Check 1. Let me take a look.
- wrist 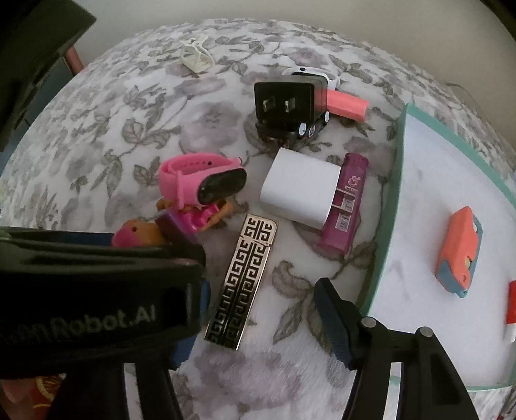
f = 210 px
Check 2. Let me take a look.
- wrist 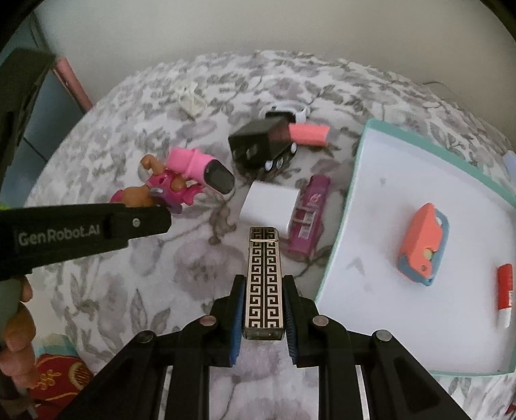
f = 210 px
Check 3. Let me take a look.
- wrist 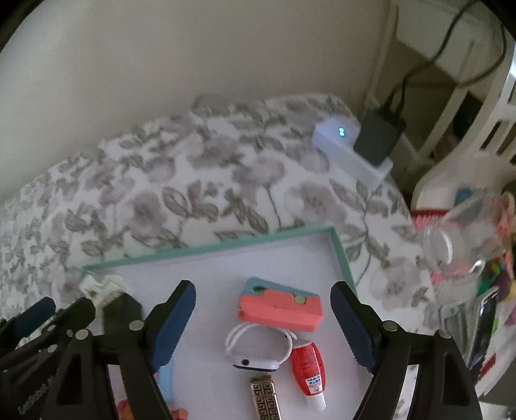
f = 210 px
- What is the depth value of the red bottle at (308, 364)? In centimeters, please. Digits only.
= 14
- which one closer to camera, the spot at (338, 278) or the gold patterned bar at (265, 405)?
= gold patterned bar at (265, 405)
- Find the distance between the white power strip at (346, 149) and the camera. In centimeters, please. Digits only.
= 25
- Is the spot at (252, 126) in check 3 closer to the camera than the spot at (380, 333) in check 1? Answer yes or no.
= No.
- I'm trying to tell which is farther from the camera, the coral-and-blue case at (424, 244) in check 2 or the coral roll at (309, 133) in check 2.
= coral roll
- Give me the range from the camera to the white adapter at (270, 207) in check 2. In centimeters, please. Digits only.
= 17
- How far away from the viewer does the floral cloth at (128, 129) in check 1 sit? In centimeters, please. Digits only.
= 20
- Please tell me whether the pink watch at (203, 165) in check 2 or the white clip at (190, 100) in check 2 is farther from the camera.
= white clip
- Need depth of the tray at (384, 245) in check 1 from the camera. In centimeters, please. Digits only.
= 11
